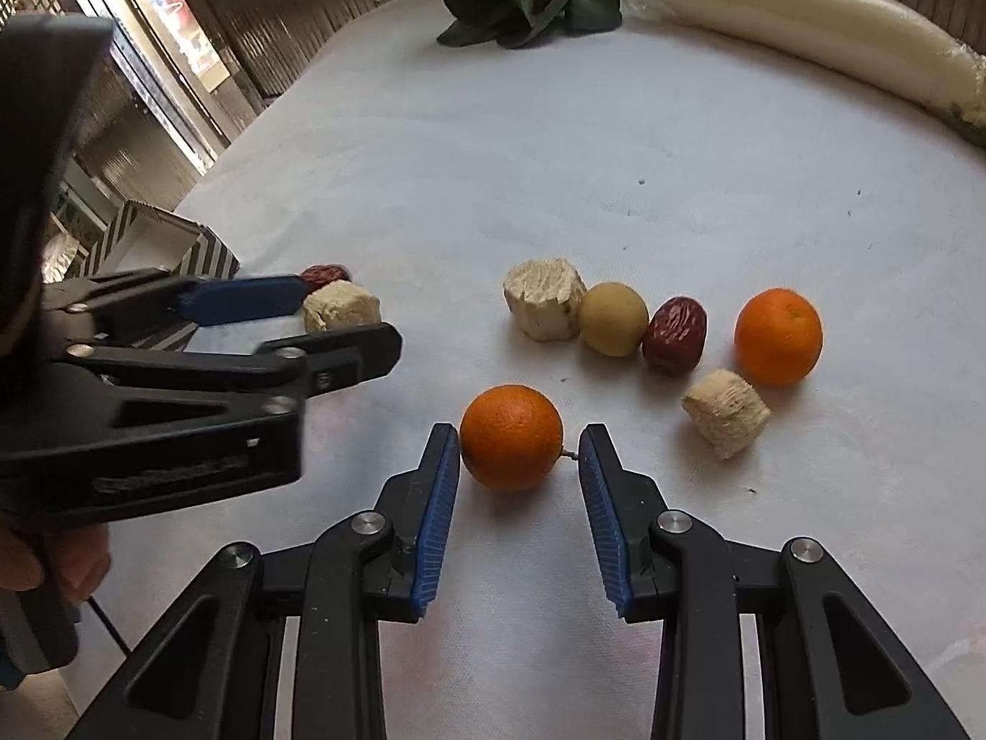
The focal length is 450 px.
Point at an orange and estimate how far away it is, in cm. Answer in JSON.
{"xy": [513, 430], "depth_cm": 11.7}
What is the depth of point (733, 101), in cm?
21.1
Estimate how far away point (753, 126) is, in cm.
19.8
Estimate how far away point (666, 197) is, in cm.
18.6
